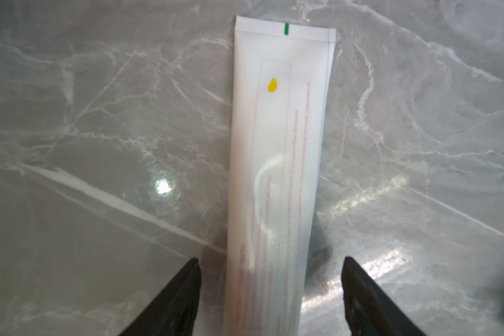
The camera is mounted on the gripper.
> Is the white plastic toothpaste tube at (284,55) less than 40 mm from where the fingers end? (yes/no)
No
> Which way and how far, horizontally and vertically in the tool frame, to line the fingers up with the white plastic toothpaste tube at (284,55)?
Right: 5 mm / up: 83 mm
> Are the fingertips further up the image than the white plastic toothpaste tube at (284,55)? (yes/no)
No
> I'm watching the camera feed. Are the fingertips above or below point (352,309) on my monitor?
Above
